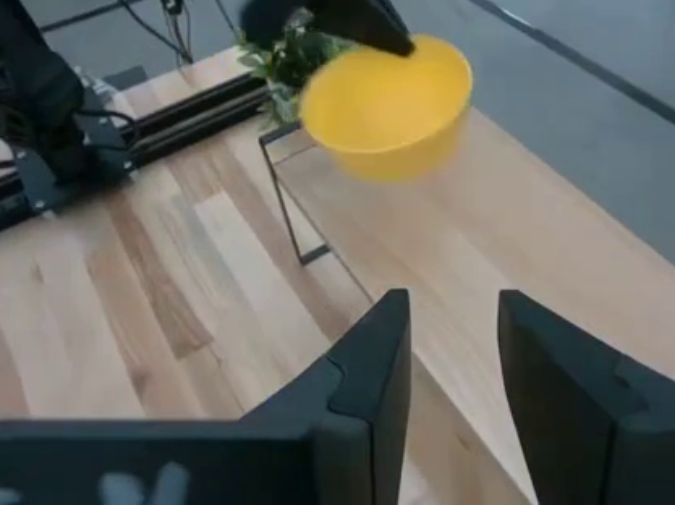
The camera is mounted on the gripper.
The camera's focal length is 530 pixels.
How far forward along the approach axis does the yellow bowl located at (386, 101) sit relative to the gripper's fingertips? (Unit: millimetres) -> Roughly 315 mm.
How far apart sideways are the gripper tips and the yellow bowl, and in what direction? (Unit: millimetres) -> Approximately 24 mm to the left.
